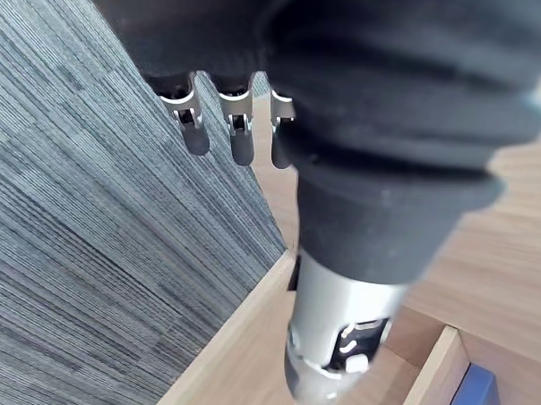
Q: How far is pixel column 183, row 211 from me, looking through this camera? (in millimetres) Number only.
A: 620
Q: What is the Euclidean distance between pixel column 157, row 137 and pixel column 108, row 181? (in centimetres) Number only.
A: 13.0
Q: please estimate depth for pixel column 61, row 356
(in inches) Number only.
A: 20.0
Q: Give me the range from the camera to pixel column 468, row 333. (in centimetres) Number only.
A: 41.1
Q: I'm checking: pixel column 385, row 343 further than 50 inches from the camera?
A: no
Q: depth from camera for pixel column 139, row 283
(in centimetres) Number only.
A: 57.8
